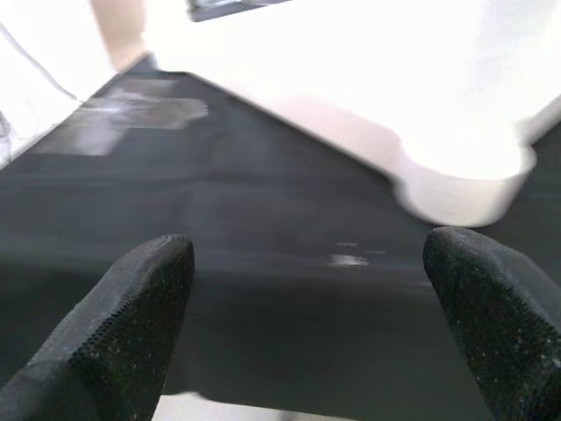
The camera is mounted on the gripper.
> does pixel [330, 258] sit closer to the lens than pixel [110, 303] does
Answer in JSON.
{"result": false}
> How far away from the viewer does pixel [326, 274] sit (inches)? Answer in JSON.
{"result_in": 6.9}
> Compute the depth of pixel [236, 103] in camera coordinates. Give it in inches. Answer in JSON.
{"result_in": 13.3}
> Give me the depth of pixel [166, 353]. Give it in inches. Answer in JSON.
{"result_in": 3.2}
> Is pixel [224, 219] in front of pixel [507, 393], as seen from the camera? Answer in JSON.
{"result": false}
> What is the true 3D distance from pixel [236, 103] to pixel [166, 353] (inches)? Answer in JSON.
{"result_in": 11.4}
